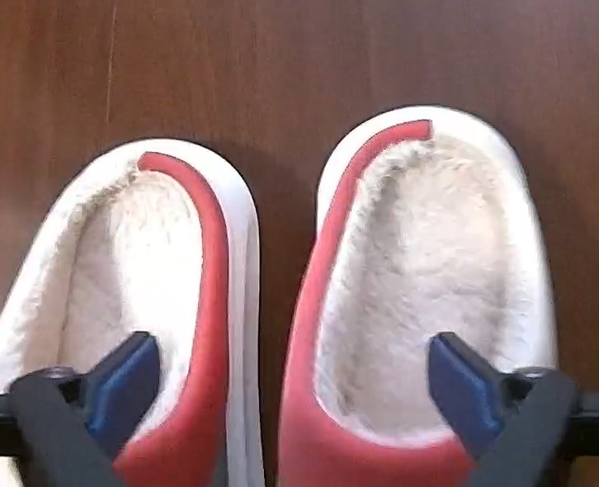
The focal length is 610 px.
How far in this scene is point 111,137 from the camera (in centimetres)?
34.7

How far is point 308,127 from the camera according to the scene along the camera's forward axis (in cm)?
32.7

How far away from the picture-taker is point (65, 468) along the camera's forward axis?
6.9cm

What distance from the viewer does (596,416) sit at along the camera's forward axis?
0.085 metres

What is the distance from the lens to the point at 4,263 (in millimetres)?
348

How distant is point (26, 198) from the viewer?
13.83 inches

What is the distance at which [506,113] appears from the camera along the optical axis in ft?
1.018

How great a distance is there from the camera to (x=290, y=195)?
322 mm
